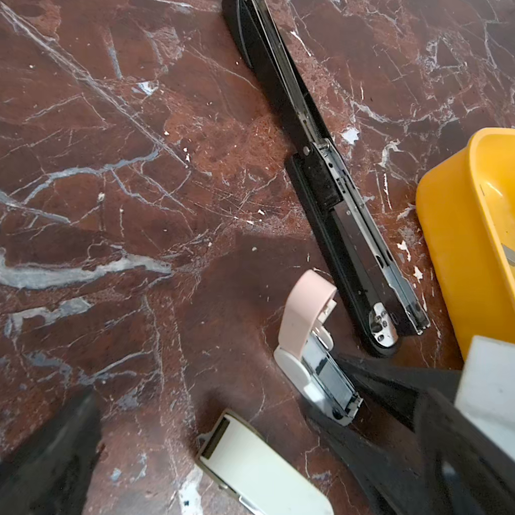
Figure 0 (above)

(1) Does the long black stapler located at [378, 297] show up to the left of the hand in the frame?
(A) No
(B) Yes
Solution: A
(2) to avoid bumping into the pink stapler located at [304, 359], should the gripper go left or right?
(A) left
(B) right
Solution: A
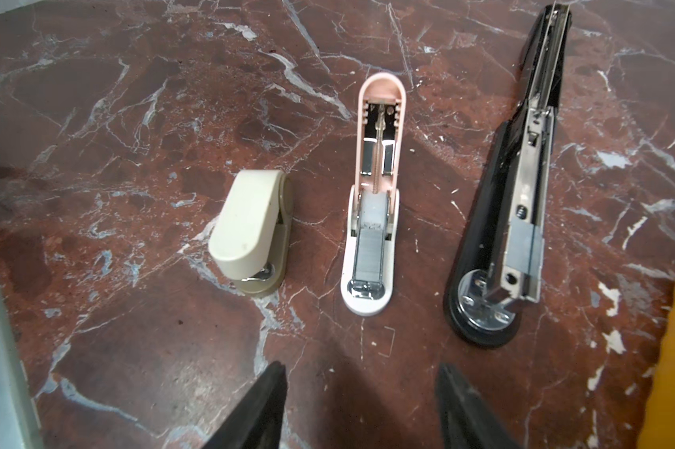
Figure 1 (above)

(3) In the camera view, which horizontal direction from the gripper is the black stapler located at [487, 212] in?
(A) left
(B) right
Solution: B
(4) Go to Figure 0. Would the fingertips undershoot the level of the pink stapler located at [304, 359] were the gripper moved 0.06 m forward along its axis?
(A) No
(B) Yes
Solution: B
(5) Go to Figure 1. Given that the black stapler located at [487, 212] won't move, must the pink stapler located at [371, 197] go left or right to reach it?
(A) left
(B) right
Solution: B
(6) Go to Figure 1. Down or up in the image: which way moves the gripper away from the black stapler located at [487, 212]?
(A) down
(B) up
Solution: A
